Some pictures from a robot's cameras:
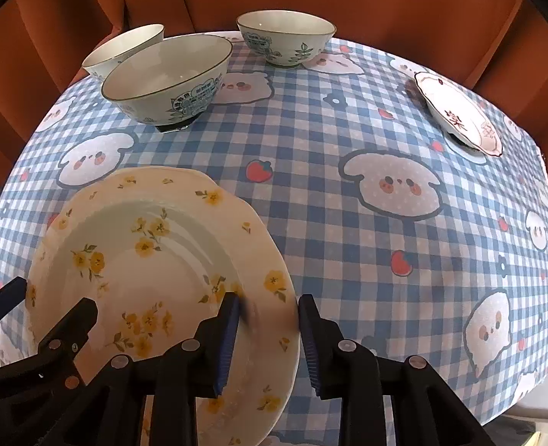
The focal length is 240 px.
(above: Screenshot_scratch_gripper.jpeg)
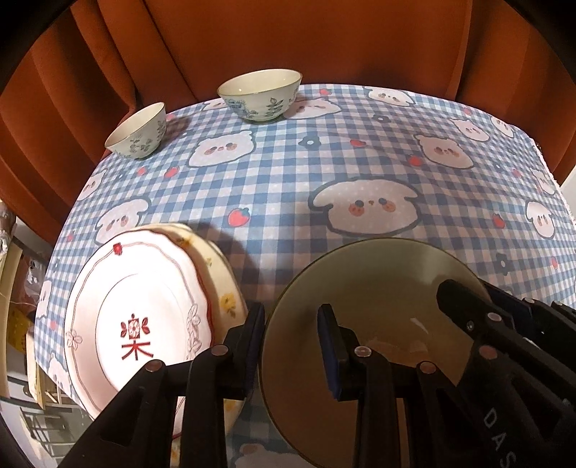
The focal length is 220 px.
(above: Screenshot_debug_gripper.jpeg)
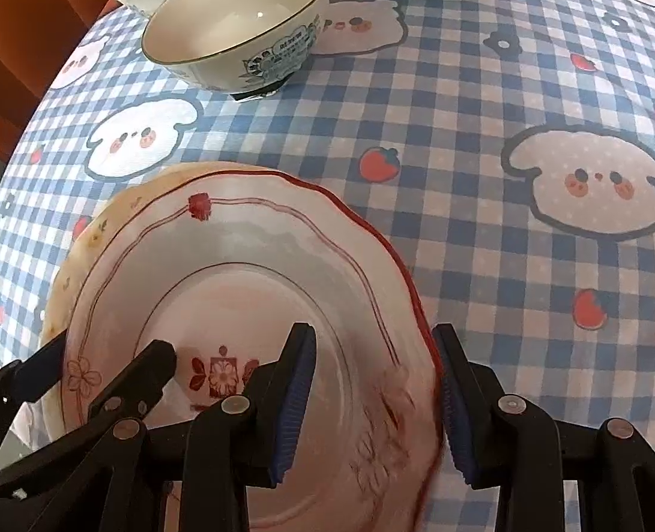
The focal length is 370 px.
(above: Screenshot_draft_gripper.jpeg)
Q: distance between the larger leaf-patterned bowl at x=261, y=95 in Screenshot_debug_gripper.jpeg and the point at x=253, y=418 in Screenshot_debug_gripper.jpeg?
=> 33.9 centimeters
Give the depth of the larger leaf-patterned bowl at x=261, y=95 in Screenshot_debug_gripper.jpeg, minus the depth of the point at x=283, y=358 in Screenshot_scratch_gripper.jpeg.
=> 13.4 centimeters
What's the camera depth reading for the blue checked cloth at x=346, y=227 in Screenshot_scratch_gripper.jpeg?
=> 18.3 centimeters
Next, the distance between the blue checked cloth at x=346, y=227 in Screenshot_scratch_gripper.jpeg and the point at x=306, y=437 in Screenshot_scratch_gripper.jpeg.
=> 16.6 centimeters
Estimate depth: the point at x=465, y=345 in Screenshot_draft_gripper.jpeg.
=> 16.7 centimeters
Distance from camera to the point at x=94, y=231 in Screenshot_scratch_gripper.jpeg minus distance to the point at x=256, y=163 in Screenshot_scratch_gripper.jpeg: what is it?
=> -7.2 centimeters
